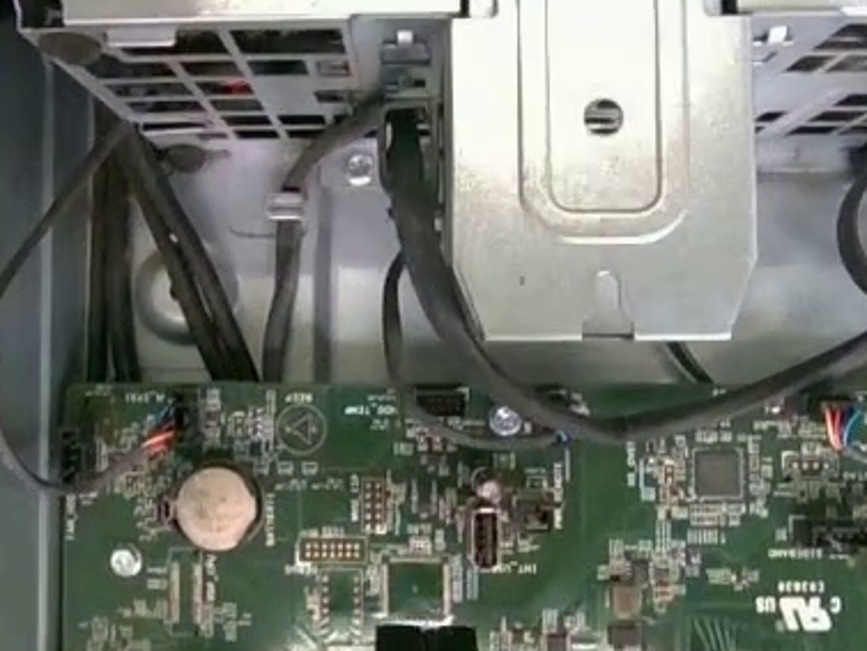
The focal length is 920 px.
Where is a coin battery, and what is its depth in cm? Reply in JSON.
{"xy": [215, 498], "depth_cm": 22.1}
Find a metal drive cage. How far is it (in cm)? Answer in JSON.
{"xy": [599, 54], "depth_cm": 14.6}
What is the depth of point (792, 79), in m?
0.183
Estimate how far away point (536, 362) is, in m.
0.235
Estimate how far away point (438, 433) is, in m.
0.226
